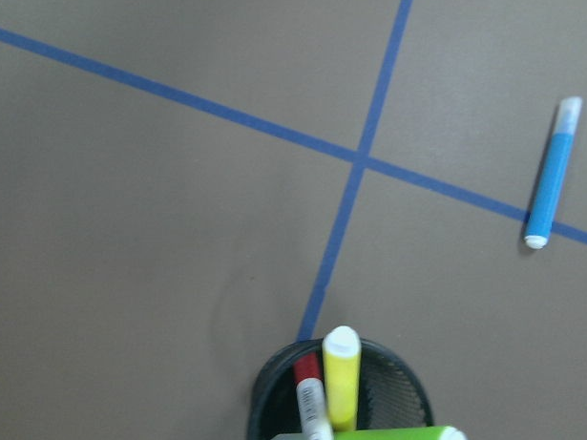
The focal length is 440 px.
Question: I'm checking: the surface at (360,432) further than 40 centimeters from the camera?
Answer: nope

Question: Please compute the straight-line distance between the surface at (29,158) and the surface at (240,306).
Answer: 18.5 centimeters

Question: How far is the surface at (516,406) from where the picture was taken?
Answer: 31.2 centimeters

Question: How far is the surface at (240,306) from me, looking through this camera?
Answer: 30.8 centimeters

